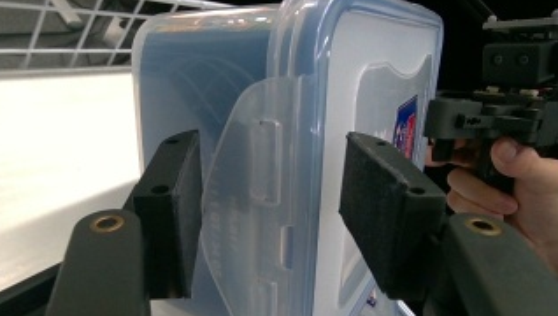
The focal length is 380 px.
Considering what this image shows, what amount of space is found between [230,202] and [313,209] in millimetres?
35

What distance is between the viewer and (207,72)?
0.147 metres

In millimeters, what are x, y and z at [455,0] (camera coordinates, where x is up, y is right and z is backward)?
(447, 498, -1141)

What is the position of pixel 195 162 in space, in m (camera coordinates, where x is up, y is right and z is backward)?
(-0.001, -0.025, -0.113)

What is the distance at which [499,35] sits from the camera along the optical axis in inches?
11.95

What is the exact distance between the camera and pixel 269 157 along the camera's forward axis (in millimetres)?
127

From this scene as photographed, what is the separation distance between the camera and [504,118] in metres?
0.243

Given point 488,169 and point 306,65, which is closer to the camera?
point 306,65

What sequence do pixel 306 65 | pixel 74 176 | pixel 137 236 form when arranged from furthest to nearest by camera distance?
pixel 74 176 > pixel 306 65 > pixel 137 236

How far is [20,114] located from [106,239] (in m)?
0.401

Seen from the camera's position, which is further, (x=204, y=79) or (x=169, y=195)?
(x=204, y=79)

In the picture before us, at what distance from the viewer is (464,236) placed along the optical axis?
7.2 centimetres

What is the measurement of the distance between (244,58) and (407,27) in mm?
124

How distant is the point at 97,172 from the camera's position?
40.0cm

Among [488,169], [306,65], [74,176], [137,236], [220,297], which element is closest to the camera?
[137,236]

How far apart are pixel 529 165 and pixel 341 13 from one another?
19.7cm

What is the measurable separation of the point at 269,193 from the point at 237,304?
0.058 metres

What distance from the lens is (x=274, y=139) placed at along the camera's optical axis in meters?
0.123

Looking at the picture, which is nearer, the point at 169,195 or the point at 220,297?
the point at 169,195

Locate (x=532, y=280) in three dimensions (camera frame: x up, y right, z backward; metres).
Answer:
(-0.019, 0.039, -0.062)

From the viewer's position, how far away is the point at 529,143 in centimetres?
25.1

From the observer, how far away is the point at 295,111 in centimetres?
11.7

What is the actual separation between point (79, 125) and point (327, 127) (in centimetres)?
38.4
